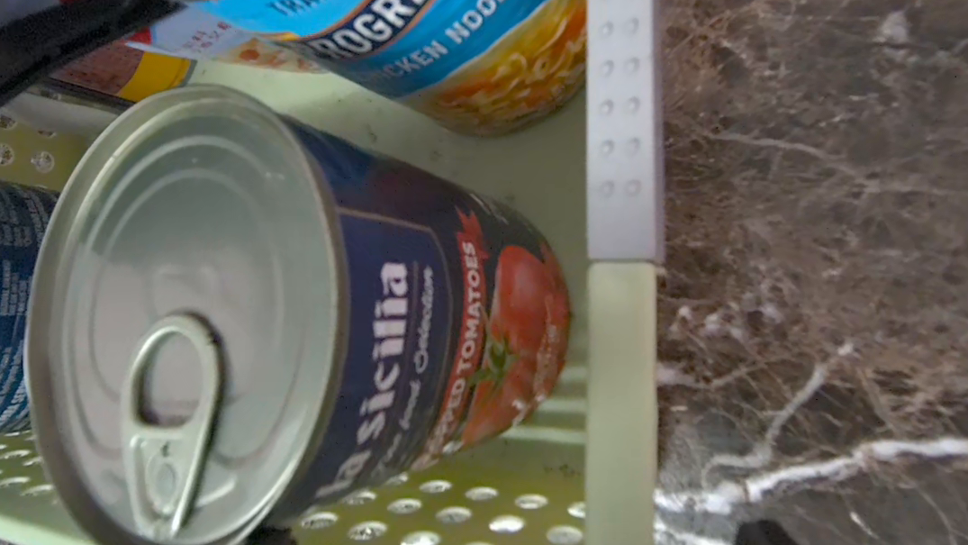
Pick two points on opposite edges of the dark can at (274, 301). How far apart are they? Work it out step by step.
Real size: about 7.0 cm
Endpoints: (184, 90), (355, 488)
Size in the image = sqrt((355 - 184)^2 + (488 - 90)^2) = 433 px
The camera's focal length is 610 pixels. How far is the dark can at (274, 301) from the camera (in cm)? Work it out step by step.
Distance = focal length * real size / size in the image = 610 * 7.0 / 433 = 9.9 cm
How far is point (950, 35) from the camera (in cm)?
15.4
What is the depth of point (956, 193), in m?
0.151
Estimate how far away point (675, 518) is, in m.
0.170
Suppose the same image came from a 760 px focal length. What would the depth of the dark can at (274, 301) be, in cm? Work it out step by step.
Distance = focal length * real size / size in the image = 760 * 7.0 / 433 = 12.3 cm
